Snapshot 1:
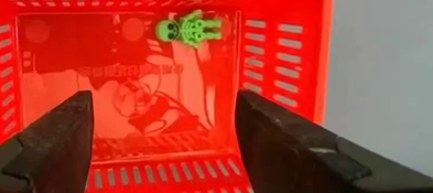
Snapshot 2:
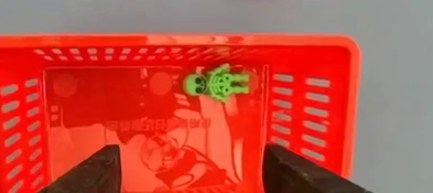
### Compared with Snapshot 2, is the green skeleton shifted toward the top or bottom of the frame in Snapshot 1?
Top

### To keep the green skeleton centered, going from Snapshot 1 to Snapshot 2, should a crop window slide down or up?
Down

